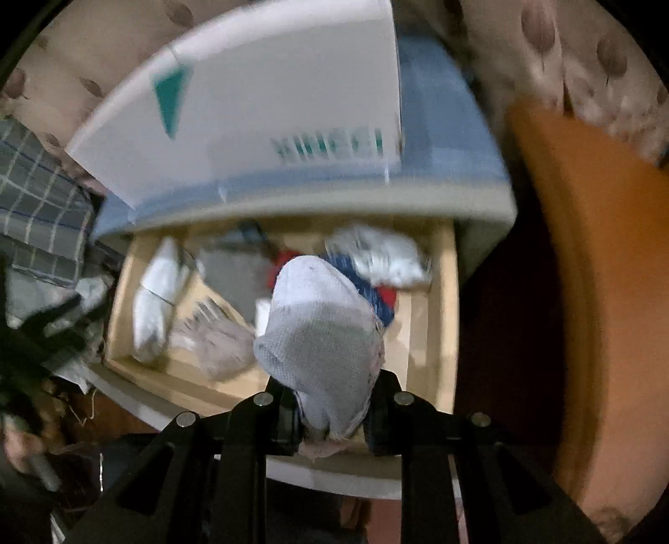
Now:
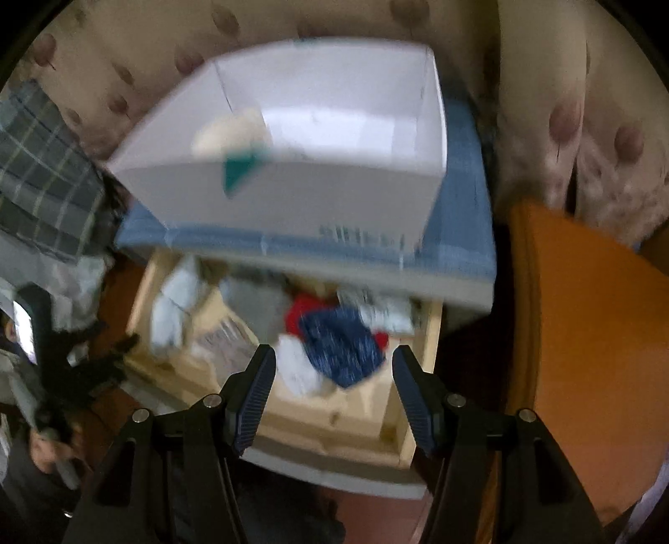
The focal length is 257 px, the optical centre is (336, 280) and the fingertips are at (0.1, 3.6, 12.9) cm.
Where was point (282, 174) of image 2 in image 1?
[213, 76]
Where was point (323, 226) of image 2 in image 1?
[279, 143]
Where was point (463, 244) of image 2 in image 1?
[460, 146]
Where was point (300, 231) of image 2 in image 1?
[257, 160]
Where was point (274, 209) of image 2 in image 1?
[220, 137]
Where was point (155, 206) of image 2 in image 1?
[116, 185]
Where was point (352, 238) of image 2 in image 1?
[317, 151]
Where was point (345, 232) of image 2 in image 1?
[306, 144]
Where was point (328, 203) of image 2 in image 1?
[271, 103]
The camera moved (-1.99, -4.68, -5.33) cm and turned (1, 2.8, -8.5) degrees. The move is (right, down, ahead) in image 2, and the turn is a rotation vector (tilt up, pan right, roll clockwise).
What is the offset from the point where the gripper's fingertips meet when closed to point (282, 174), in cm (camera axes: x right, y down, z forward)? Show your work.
Same point in image 1: (213, 76)
Lens distortion: too large to triangulate
Depth ≈ 14.7 cm
Right of the camera ≈ -3.3 cm
Down from the camera ≈ -6.6 cm
From the fingertips = (right, down, depth) − fingertips = (-3.3, -6.6, 14.7) − (0.1, 3.6, 12.9) = (-3.4, -10.2, 1.8) cm
Between the fingers? no
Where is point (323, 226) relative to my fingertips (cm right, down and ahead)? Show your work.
Same point in image 1: (279, 143)
Lens distortion: too large to triangulate
Depth ≈ 19.5 cm
Right of the camera = (x − centre x) × depth / focal length = (323 − 336) × 19.5 / 257 = -1.0 cm
Down from the camera = (y − centre y) × depth / focal length = (226 − 280) × 19.5 / 257 = -4.1 cm
From the fingertips = (right, down, depth) − fingertips = (-1.0, -4.1, 19.5) − (0.1, 3.6, 12.9) = (-1.1, -7.7, 6.6) cm
Between the fingers? no
